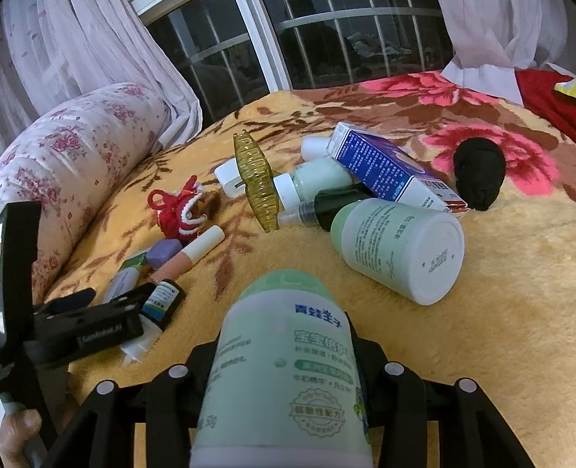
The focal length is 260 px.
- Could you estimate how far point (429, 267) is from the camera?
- Around 0.103 m.
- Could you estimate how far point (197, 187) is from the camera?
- Around 0.241 m.
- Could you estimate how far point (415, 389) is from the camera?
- Around 0.059 m.
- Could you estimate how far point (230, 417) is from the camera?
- Around 0.050 m.
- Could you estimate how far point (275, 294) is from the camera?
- Around 0.085 m.
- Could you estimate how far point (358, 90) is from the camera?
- Around 0.494 m.
